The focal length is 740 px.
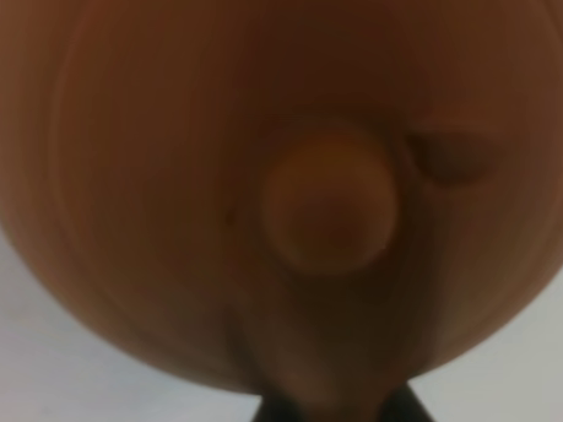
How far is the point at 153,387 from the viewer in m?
0.176

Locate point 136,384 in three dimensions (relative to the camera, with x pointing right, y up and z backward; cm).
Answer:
(-3.4, -4.0, -17.2)

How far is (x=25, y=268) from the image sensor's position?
0.142 m

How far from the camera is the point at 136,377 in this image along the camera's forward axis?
17.1 cm

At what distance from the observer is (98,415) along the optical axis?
0.170 meters

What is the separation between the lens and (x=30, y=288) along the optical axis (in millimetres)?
145

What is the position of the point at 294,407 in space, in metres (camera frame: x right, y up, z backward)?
(0.002, -0.028, -0.104)

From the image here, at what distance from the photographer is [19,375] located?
0.153 meters

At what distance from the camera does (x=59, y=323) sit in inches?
6.00

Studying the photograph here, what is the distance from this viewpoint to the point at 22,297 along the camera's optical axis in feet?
0.476

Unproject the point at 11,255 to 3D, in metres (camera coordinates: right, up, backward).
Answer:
(-0.050, -0.008, -0.140)

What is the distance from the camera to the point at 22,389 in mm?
155
